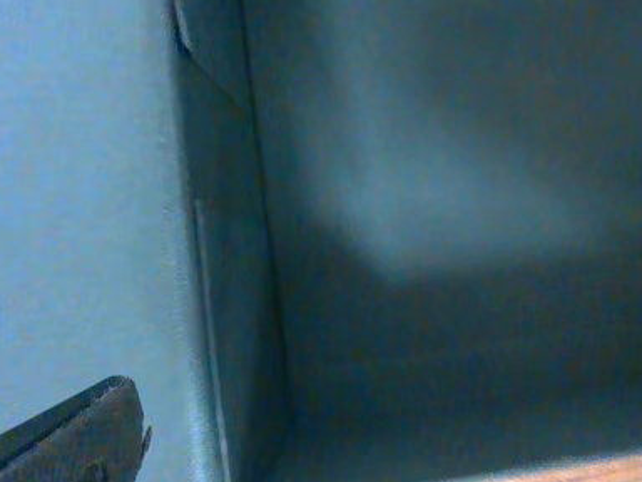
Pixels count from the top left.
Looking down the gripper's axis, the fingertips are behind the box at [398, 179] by 13.1 centimetres.
